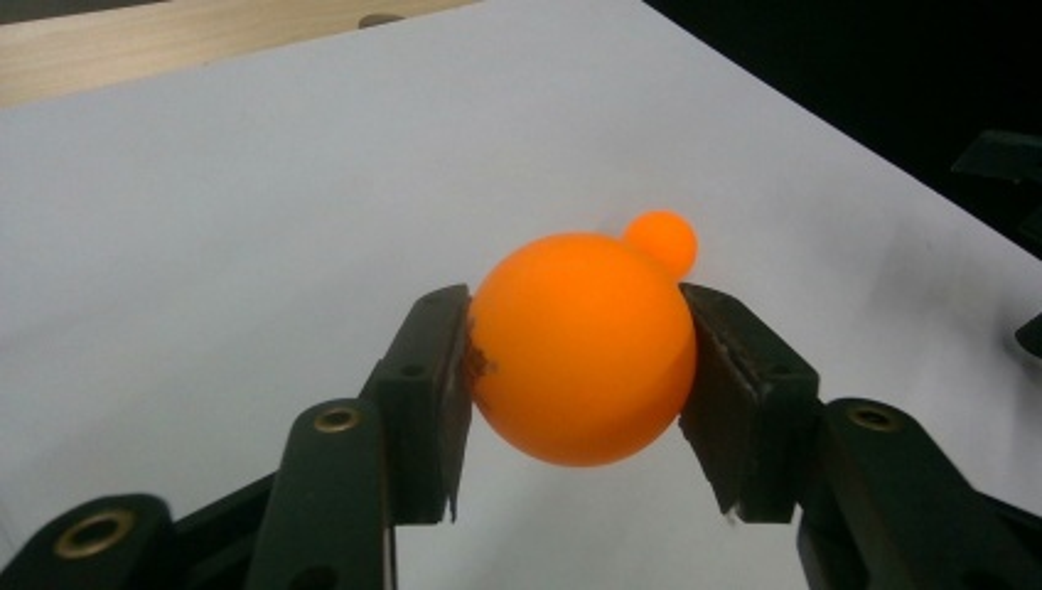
Can I get the width of the orange ball at (581, 352)?
3.3 cm
Can you tell how far the orange ball at (581, 352) is from the camera?
7.0 cm
